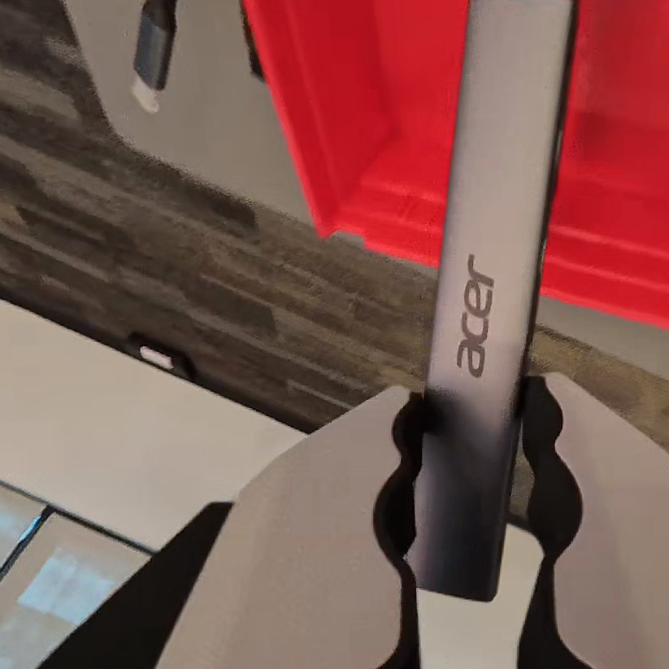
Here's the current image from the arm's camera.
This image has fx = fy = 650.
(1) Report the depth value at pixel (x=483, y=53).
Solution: Around 0.13 metres
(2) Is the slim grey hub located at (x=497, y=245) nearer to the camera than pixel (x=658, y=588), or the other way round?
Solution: Pixel (x=658, y=588)
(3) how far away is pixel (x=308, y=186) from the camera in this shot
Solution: Around 0.45 metres
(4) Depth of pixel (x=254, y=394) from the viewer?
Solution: Around 3.01 metres
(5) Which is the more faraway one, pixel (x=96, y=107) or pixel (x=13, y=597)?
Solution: Pixel (x=13, y=597)
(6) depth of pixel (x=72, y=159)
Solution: Around 2.26 metres
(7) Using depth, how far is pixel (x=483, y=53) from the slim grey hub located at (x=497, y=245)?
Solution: Around 0.04 metres
